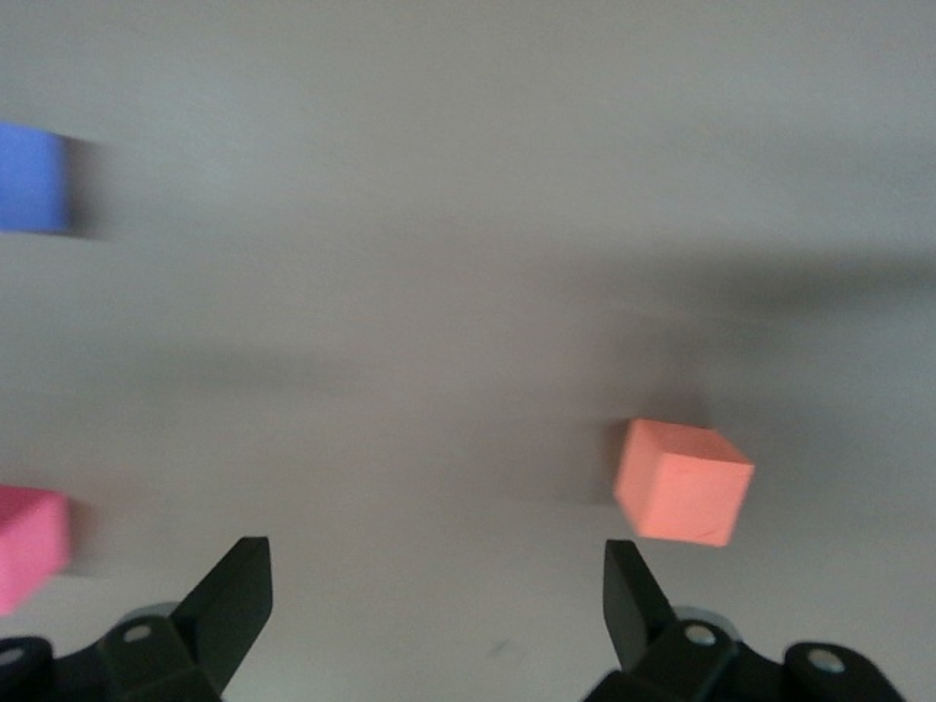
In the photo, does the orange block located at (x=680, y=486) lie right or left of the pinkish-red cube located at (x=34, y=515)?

right

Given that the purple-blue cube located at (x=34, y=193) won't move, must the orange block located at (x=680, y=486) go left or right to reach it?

left

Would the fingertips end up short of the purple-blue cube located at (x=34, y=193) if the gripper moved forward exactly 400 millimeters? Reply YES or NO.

NO

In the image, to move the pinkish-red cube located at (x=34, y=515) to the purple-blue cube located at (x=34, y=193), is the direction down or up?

up

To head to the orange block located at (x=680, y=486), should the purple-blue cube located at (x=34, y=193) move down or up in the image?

down

